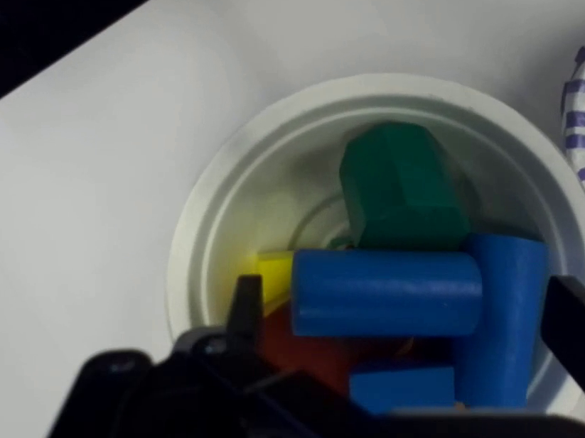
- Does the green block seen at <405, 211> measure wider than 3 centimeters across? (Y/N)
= Y
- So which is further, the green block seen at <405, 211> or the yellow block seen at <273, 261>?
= yellow block
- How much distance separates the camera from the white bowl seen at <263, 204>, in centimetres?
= 20.5
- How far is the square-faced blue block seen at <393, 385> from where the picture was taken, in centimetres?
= 19.5
